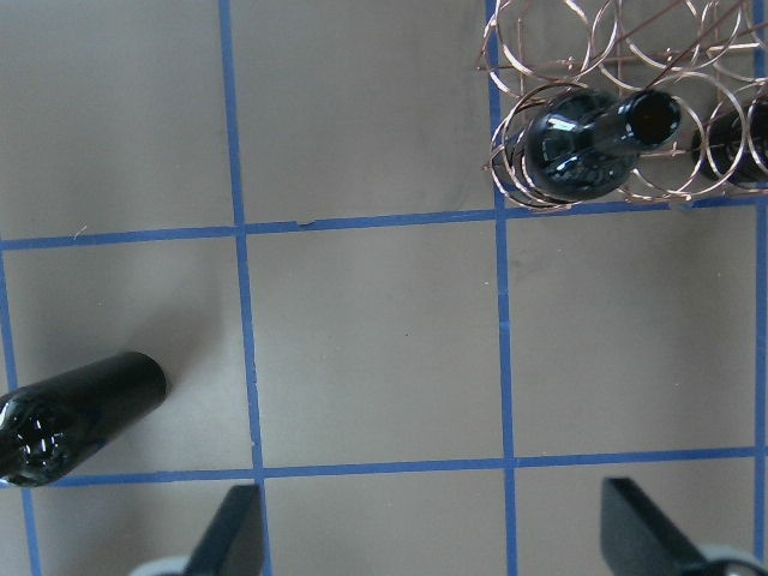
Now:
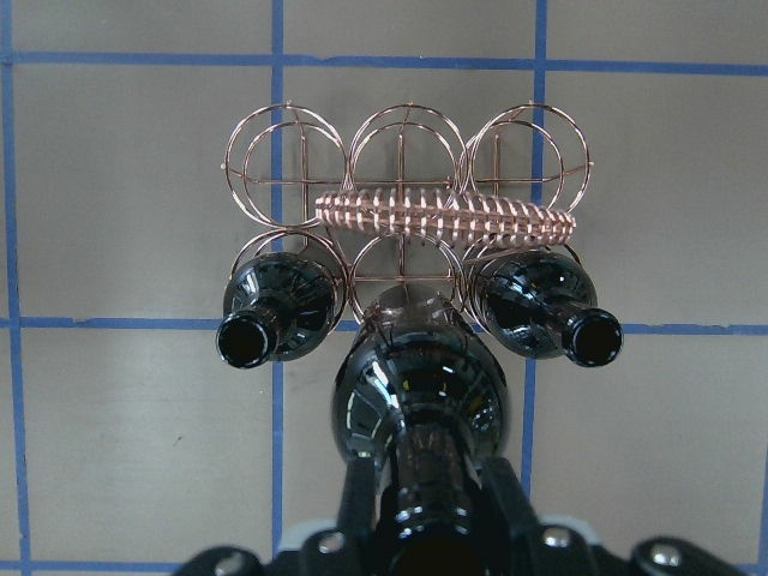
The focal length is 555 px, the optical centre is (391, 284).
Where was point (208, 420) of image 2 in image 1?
[433, 315]
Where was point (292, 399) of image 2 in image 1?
[516, 288]
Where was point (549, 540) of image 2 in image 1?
on the gripper
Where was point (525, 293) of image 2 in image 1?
out of view
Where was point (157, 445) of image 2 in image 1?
[384, 344]
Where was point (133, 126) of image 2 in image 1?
[348, 23]
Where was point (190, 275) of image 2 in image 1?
[410, 169]
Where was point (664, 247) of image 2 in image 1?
out of view
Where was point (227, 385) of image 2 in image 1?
[451, 279]
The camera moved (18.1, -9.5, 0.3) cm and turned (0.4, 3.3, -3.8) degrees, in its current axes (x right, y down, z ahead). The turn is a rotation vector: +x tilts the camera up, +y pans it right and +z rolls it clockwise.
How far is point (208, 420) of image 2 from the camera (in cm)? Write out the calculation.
Match in image 1: (433, 315)
Lens distortion: small
Without the rotation = (433, 315) rotated by (-0.4, -3.3, 3.8) degrees = (399, 320)
Parallax in x = 399 − 208 = 191 px
Pixels from centre = 399 − 391 = 8 px
Depth = (focal length × move right − pixels from centre × move ahead) ÷ parallax = (555 × 18.1 − 8 × 0.3) ÷ 191 = (10045.5 − 2.4) ÷ 191 = 10043.1 ÷ 191 = 52.6 cm
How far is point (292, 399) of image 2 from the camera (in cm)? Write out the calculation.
Match in image 1: (516, 288)
Lens distortion: small
Without the rotation = (516, 288) rotated by (-0.4, -3.3, 3.8) degrees = (482, 299)
Parallax in x = 482 − 292 = 190 px
Pixels from centre = 482 − 391 = 91 px
Depth = (focal length × move right − pixels from centre × move ahead) ÷ parallax = (555 × 18.1 − 91 × 0.3) ÷ 190 = (10045.5 − 27.3) ÷ 190 = 10018.2 ÷ 190 = 52.7 cm
